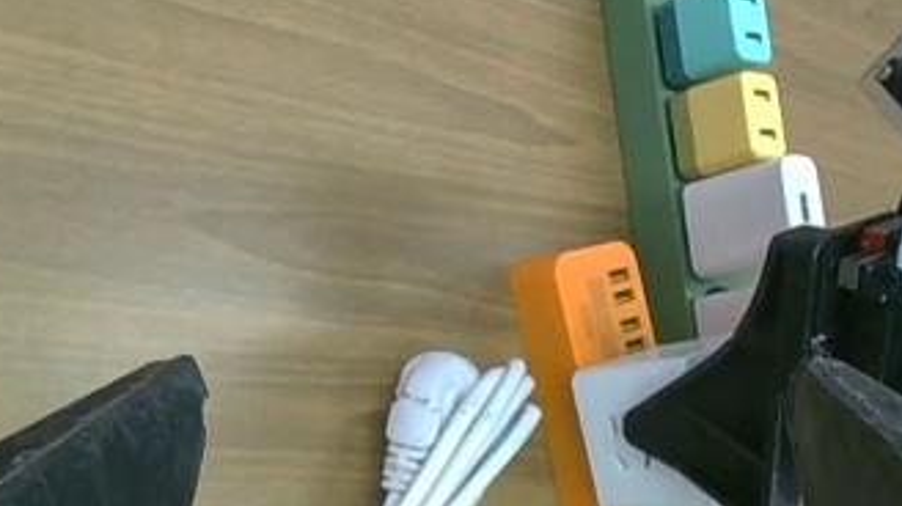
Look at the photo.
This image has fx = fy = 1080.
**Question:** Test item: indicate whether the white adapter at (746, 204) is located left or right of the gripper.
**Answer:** right

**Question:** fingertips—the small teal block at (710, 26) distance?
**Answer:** roughly 364 millimeters

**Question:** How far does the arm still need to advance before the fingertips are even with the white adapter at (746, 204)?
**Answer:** roughly 233 millimeters

